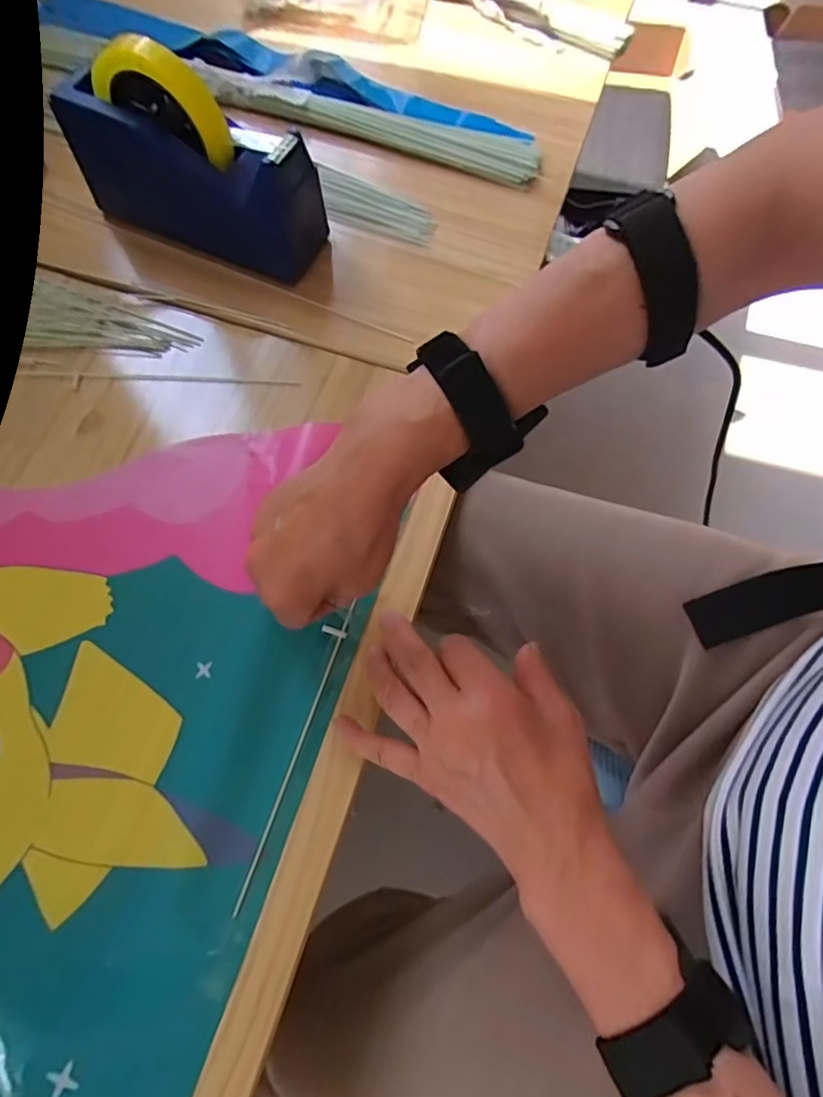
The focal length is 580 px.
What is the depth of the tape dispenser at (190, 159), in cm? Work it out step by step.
Edges: (61, 84), (319, 254)
Actual span ≈ 24.8 cm
Apparent span = √((319 - 61)² + (254 - 84)²) = 309 px
Depth = focal length × actual span / apparent span = 580 × 24.8 / 309 = 46.6 cm
